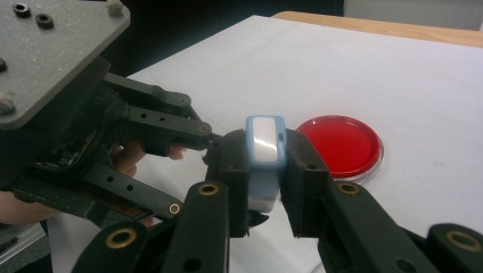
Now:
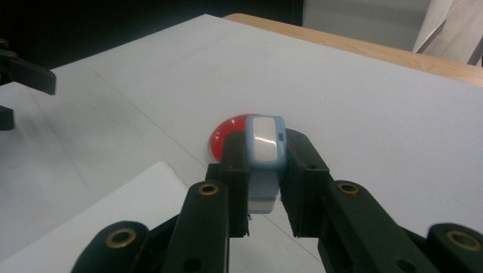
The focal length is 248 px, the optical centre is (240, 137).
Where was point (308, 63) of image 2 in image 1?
[377, 56]
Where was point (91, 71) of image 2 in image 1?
[154, 80]
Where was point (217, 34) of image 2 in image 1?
[270, 34]
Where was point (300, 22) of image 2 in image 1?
[341, 12]
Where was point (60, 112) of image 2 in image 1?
hidden
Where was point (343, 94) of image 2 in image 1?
[427, 88]
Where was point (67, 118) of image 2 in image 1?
hidden
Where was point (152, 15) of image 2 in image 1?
[202, 21]
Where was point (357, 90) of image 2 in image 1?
[443, 82]
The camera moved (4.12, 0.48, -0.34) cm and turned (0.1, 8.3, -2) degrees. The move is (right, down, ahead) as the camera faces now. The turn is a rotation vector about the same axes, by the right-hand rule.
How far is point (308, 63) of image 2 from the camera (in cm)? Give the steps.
Same point in image 1: (377, 56)
Lens distortion: small
With the camera's turn undone = (377, 56) rotated by (-0.1, -8.3, 2) degrees = (336, 66)
Disparity in x = 336 - 308 = 28 px
Pixels from centre = 336 - 240 = 96 px
Depth = (focal length * move right - pixels from centre * move ahead) / disparity = (248 * 4.12 - 96 * (-0.34)) / 28 = (1021.76 - (-32.64)) / 28 = 1054.4 / 28 = 37.7 cm
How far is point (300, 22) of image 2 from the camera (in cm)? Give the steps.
Same point in image 1: (341, 12)
Lens distortion: small
With the camera's turn undone = (341, 12) rotated by (-0.1, -8.3, 2) degrees = (305, 21)
Disparity in x = 305 - 300 = 5 px, too small to triangulate
Depth by eye ~ 162.7 cm
